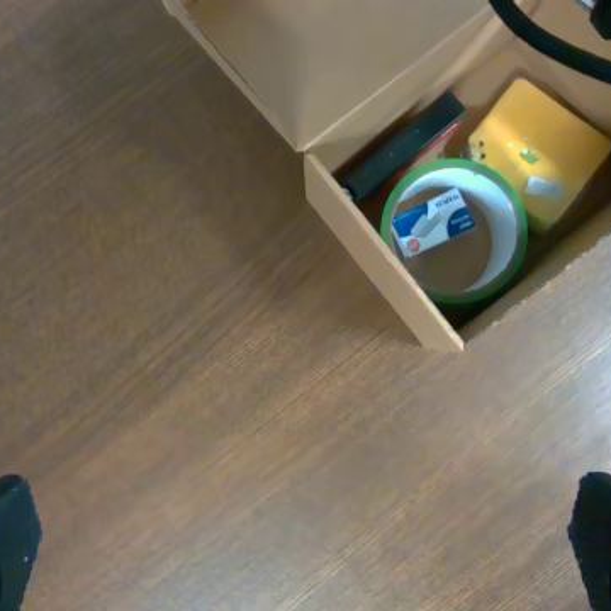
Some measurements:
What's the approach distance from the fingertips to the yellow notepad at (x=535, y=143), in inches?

12in

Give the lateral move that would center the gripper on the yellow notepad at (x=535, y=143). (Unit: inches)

Right by 6in

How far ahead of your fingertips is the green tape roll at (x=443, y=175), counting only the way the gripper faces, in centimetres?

27cm

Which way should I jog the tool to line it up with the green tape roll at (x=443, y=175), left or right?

Right

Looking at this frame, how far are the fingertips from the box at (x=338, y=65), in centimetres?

26cm

